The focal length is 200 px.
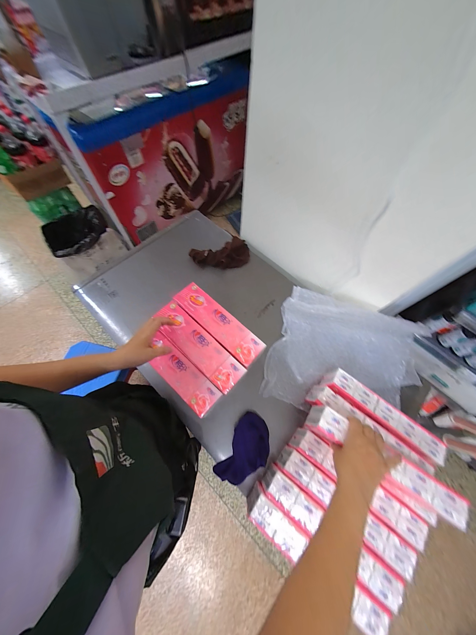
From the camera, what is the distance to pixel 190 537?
103.8 cm

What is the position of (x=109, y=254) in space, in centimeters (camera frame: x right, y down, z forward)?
(-82.8, -40.5, 131.0)

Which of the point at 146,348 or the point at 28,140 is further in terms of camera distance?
the point at 28,140

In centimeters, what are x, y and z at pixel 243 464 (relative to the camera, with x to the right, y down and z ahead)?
(1.3, 33.7, 46.4)

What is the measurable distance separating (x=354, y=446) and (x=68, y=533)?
39.1cm

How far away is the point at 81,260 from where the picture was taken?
126.5cm

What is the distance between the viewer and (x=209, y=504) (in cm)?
109.0

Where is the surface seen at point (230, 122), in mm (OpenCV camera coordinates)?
(-50, -1320, 1377)

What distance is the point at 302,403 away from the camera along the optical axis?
1.758 ft

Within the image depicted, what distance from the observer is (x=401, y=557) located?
373mm

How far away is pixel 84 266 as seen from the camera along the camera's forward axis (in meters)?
1.292

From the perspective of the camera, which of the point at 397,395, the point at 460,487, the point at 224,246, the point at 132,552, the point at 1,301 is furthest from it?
the point at 1,301

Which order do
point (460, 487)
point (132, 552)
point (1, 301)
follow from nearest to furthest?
point (132, 552), point (460, 487), point (1, 301)

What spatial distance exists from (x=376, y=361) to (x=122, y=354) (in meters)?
0.657

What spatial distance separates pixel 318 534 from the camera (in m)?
0.276

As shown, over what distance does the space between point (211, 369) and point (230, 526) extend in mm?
1136

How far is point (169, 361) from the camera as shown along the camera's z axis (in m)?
0.522

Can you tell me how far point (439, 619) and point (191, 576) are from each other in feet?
3.924

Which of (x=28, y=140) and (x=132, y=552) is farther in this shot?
(x=28, y=140)

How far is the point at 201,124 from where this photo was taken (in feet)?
3.771

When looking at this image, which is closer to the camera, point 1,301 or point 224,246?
point 224,246

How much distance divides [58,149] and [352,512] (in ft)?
6.415

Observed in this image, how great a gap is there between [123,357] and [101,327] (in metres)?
1.354
